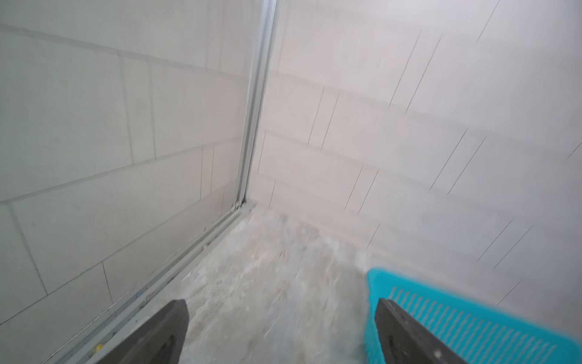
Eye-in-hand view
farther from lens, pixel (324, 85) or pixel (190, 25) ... pixel (324, 85)
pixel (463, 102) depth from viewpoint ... 40.2 cm
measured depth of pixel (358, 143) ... 49.2 cm
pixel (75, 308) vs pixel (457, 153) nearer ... pixel (75, 308)
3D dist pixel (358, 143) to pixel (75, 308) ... 55.2 cm
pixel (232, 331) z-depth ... 27.7 cm
